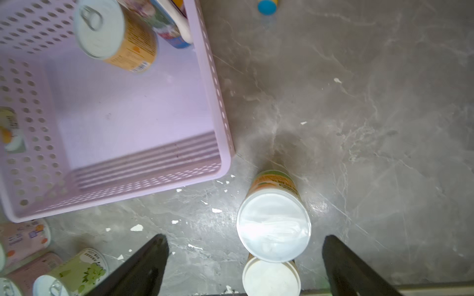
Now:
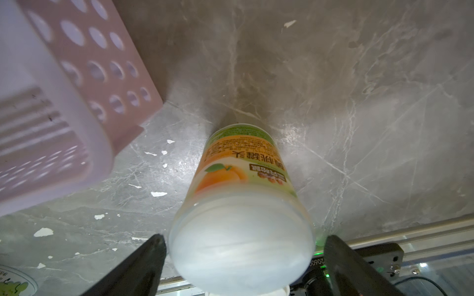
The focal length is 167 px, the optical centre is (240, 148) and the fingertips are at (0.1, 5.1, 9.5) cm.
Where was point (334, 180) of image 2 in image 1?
[339, 220]
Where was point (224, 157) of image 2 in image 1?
[266, 180]
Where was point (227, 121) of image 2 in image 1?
[266, 167]
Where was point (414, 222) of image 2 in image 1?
[423, 278]
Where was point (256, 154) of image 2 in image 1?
[282, 182]
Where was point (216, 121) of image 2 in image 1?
[260, 167]
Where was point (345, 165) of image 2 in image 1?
[346, 209]
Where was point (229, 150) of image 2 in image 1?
[268, 178]
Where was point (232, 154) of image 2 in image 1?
[270, 180]
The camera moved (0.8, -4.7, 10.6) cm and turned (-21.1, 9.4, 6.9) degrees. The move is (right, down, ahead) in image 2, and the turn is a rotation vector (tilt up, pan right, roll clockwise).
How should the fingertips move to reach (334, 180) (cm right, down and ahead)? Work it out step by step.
In image 1: (339, 220)
Lens distortion: small, but non-square pixels can throw off triangulation
Depth ≈ 17.9 cm
Right of the camera ≈ 10.0 cm
Down from the camera ≈ 3.2 cm
From the fingertips = (right, down, depth) - fingertips = (10.0, 3.2, 17.9) - (0.1, 5.1, 9.5) = (9.9, -1.9, 8.4) cm
Is that point where the fingertips would close? no
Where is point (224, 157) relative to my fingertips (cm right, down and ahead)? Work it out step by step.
In image 1: (266, 180)
Lens distortion: small
Corrected for the turn = (266, 180) rotated by (21.1, -9.4, -6.9) degrees = (238, 116)
Disparity in y = 116 - 157 = -41 px
Pixels from centre = 116 - 148 = -32 px
Depth = (focal length · move down - pixels from centre · move ahead) / disparity = (167 · (-4.7) - (-32) · 10.6) / (-41) = (-784.9 - (-339.2)) / (-41) = -445.7 / (-41) = 10.9 cm
Right of the camera = (x - centre x) · depth / focal length = (224 - 240) · 10.9 / 167 = -1.0 cm
Down from the camera = (y - centre y) · depth / focal length = (157 - 148) · 10.9 / 167 = 0.6 cm
From the fingertips = (right, down, depth) - fingertips = (-1.0, 0.6, 10.9) - (0.1, 5.1, 9.5) = (-1.1, -4.5, 1.4) cm
Is that point where the fingertips would close? no
